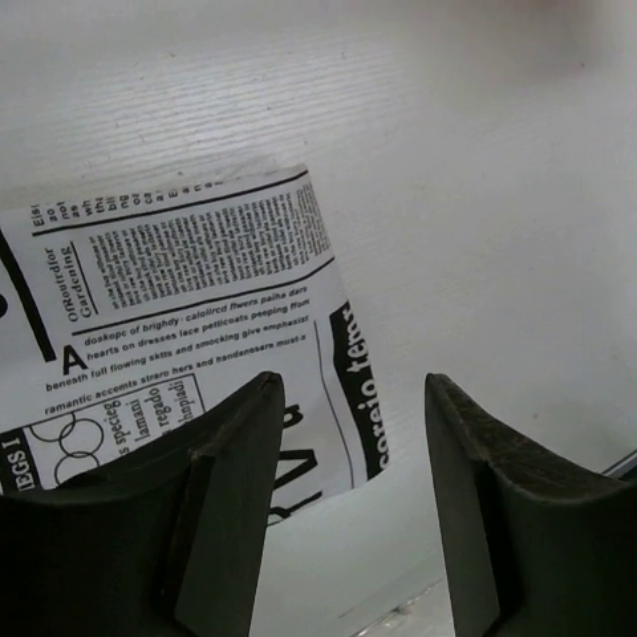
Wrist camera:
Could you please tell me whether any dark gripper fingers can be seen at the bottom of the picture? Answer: Yes, two of them.
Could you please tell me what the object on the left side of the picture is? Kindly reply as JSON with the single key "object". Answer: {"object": "a thin white sheet with black newspaper-style print"}
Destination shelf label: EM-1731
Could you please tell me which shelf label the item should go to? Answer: EM-1731
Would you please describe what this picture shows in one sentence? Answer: A dark two-fingered gripper is held over a pale surface on which lies a thin white sheet with black newspaper-style print.
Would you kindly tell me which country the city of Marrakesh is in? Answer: Morocco
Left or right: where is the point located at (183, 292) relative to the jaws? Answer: Left, as far as I can tell.
